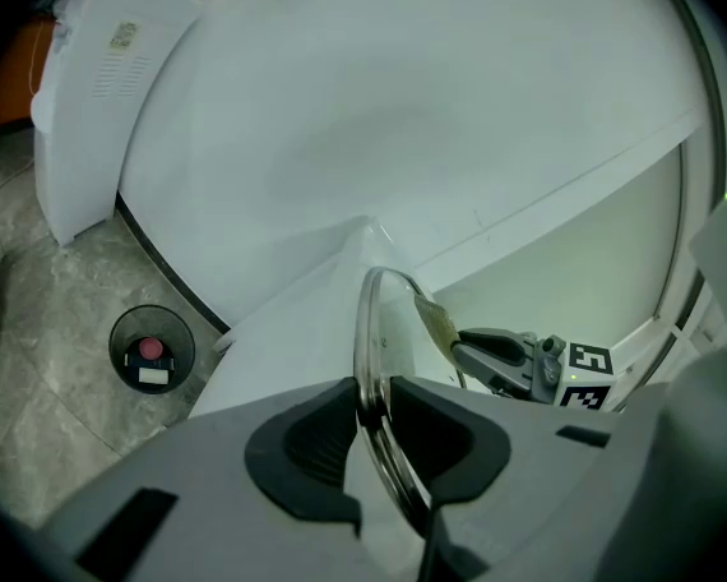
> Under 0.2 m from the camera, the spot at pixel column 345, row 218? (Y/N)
N.
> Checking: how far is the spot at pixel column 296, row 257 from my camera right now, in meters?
0.485 m.
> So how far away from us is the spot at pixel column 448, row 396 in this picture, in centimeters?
7.8 cm.
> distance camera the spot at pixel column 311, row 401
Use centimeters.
8.0 cm.
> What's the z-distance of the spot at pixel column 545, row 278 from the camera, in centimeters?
60.7 cm.
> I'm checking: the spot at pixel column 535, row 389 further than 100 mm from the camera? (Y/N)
Y.
